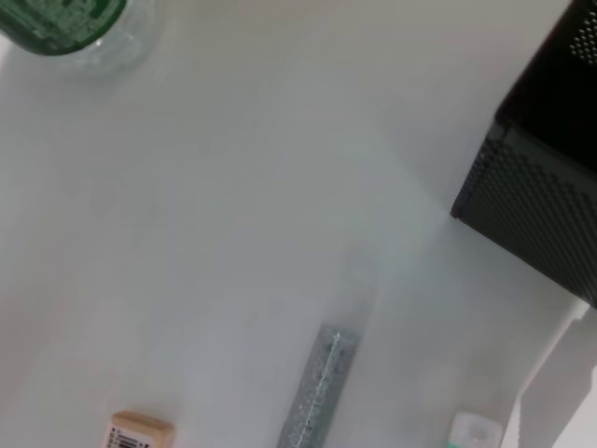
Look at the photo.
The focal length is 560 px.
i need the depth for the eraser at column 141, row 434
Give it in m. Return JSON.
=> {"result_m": 0.203}
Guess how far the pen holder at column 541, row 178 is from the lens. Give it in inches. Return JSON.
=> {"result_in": 4.5}
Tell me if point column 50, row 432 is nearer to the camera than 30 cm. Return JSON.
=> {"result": true}
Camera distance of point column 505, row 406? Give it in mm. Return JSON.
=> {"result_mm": 194}
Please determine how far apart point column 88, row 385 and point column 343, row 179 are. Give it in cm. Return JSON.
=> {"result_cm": 12.7}
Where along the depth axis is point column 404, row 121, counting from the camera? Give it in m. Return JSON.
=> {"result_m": 0.214}
